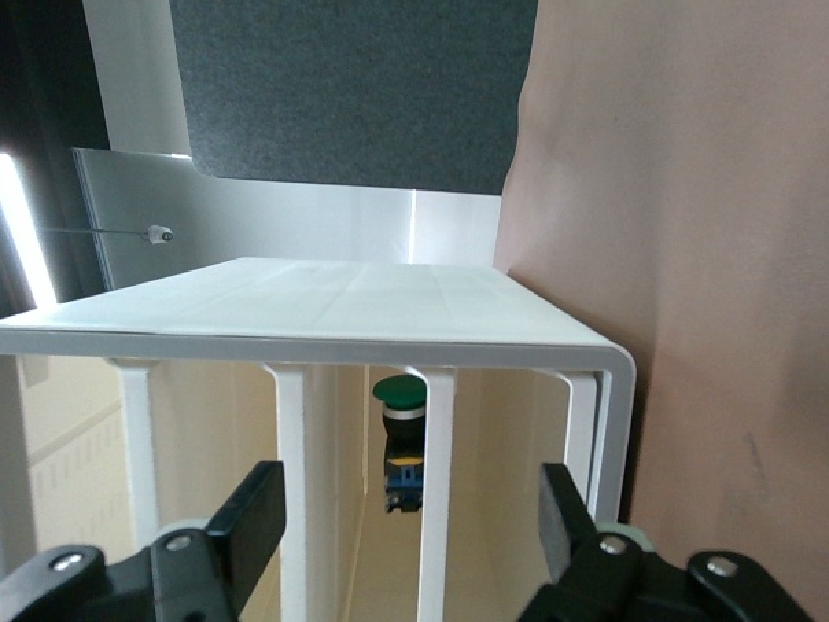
What's the distance from my viewpoint to the small green-capped push button at (400, 437)?
A: 32 cm
B: 9 cm
C: 17 cm
A: 32 cm
Check whether the end effector's approach axis comes within 2 cm of the small green-capped push button at (400, 437).
A: Yes
B: No
B: No
